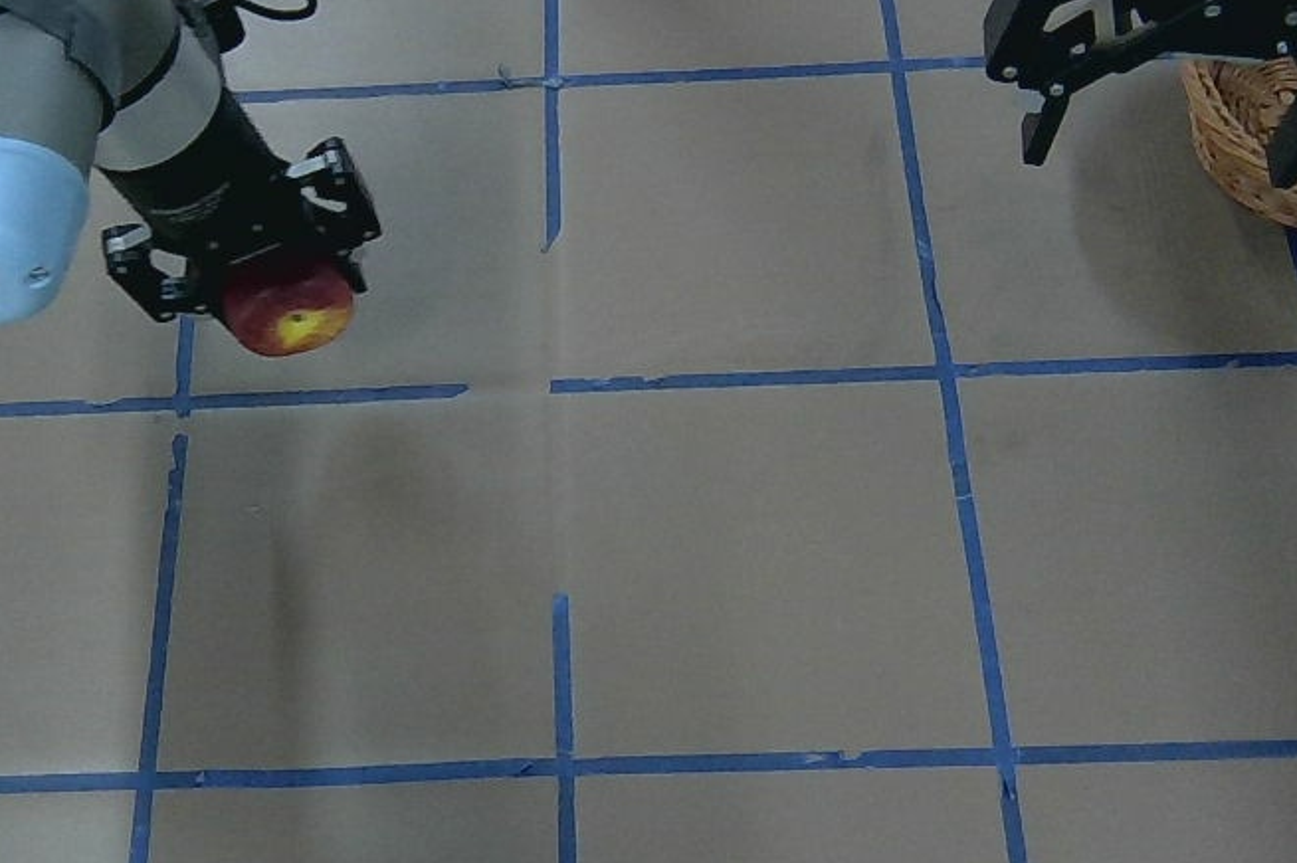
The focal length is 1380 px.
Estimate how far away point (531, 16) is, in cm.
100.5
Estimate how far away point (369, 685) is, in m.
0.810
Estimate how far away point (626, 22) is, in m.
0.998
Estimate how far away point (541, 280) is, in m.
0.913
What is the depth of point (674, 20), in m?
0.998
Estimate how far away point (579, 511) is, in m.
0.846
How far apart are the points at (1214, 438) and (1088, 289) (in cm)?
12.1
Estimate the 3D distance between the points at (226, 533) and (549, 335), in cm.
24.0
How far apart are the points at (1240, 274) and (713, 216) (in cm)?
34.0
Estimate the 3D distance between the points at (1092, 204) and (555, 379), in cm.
37.5
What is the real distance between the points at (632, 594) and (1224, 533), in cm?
35.5
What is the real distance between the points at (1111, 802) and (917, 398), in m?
0.258
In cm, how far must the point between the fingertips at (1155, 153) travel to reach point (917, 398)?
34.4
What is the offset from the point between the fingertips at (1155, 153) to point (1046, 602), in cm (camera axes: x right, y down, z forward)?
6.2, 21.2, 27.6
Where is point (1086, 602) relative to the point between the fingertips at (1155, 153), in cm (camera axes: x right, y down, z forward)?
8.4, 21.2, 27.4
